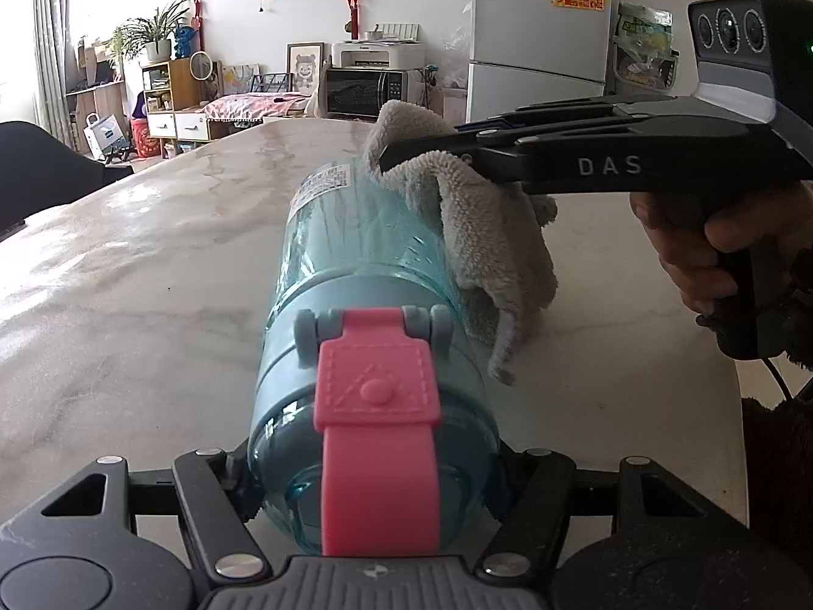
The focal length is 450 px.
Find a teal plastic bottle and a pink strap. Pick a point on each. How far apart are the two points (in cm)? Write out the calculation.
Teal plastic bottle: at (355, 249), depth ≈ 13.5 cm
Pink strap: at (378, 408), depth ≈ 8.5 cm
Offset across the image ≈ 4.1 cm
Depth offset = 13.5 − 8.5 = 5.0 cm
Distance = √(offset across the image² + depth offset²) = √(4.1² + 5.0²) = 6.5 cm
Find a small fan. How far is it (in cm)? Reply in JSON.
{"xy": [203, 68], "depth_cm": 265.3}
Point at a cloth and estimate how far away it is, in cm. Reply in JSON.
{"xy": [490, 224], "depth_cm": 13.7}
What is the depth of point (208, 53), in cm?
262.4
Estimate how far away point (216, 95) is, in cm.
278.6
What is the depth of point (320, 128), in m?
0.719
